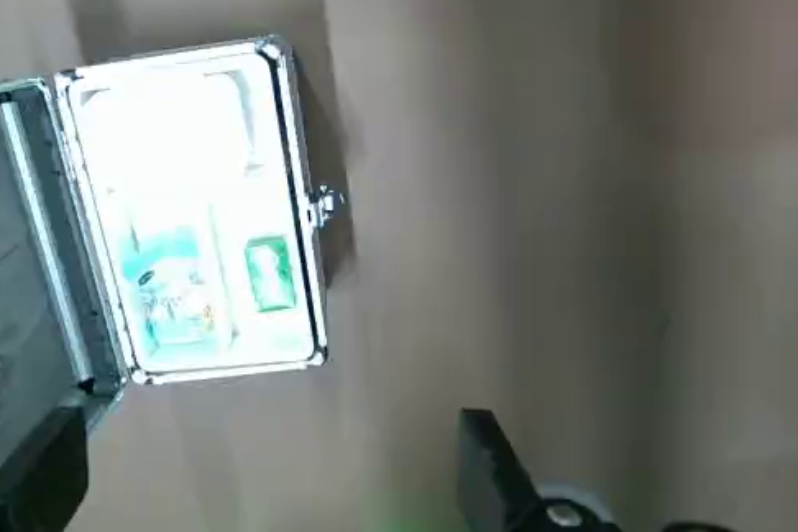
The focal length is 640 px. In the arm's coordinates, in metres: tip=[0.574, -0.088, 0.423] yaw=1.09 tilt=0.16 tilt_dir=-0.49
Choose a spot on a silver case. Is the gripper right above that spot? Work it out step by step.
Silver case: pixel (137, 238)
Going straight down, the gripper lands at: (307, 137)
Offset right in the picture ~ -0.136 m
Offset up in the picture ~ -0.071 m
Picture right, in the arm's axes = (cos(yaw), sin(yaw)) = (cos(1.09), sin(1.09)) = (0.462, 0.887)
Picture up, in the arm's axes = (-sin(yaw), cos(yaw)) = (-0.887, 0.462)
Move = offset right * picture right + offset up * picture up = -0.136 * (0.462, 0.887) + (-0.071) * (-0.887, 0.462) = (0.000, -0.153) m
New position = tip + move = (0.574, -0.088) + (0.000, -0.153) = (0.574, -0.241) m
Length of the move = sqrt(0.000**2 + (-0.153)**2) = 0.153 m
Lined up (within 0.02 m)? 0.153 >= 0.02, so no
